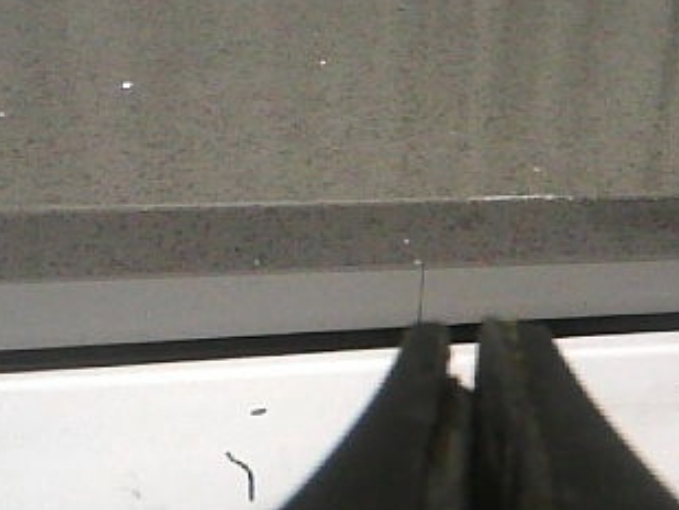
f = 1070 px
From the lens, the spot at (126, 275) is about 57.2 cm away.
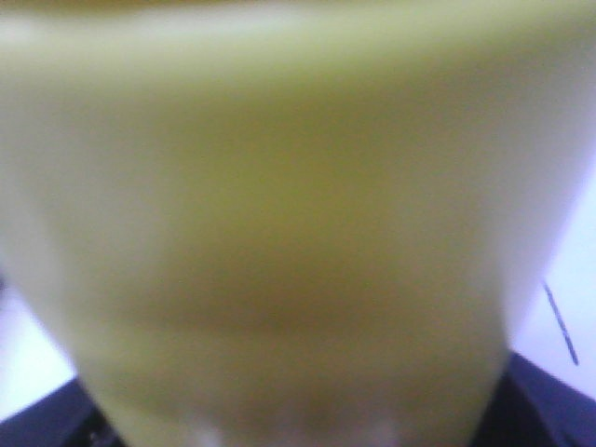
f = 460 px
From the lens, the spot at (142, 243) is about 13.3 cm away.
